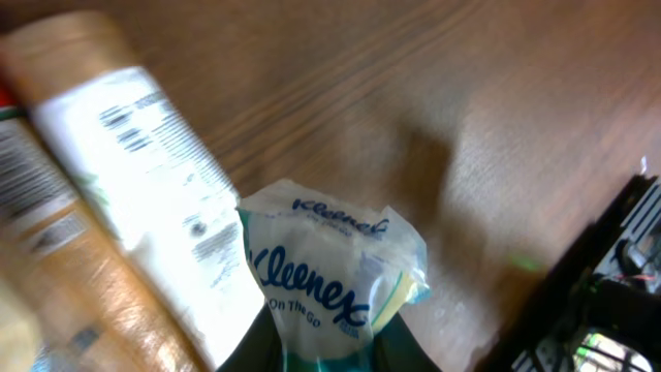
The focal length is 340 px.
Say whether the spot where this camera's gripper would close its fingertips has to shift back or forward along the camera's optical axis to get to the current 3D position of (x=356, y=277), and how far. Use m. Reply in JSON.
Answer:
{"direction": "back", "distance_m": 0.028}

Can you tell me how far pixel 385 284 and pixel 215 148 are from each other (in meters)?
0.171

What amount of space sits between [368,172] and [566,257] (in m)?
0.308

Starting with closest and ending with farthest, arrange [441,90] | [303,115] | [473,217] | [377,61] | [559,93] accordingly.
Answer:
[303,115] < [377,61] < [441,90] < [473,217] < [559,93]

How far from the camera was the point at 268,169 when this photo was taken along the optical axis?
227 millimetres

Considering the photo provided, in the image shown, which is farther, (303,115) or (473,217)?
(473,217)

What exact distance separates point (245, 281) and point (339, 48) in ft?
0.555

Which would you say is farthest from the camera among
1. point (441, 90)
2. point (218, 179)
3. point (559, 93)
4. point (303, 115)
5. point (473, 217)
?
point (559, 93)

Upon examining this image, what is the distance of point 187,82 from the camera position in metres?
0.199

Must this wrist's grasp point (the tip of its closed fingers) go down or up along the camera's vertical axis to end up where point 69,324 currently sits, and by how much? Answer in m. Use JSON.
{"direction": "down", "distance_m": 0.032}

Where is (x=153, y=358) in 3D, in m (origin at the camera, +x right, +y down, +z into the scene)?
(-0.096, 0.091, 0.177)

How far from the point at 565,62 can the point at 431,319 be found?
30.4cm

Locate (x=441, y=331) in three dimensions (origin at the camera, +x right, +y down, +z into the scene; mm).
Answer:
(106, 139, 322)

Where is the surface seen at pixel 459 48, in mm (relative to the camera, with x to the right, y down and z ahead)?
(109, -120, 287)

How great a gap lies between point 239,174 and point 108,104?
8.8 cm

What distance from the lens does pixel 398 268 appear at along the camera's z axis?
70mm

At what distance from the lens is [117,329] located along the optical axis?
0.550ft

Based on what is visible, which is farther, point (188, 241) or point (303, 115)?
point (303, 115)

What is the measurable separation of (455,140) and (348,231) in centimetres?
25.3

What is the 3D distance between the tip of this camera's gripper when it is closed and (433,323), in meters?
0.259

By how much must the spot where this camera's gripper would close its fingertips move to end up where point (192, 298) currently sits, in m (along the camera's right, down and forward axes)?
(-0.074, 0.026, 0.085)

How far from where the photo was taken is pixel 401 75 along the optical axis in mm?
265

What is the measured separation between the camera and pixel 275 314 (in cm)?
7.2

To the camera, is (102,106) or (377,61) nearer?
(102,106)

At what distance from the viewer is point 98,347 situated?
163 millimetres

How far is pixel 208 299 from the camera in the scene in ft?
0.596

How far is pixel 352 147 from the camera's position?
25.4 centimetres
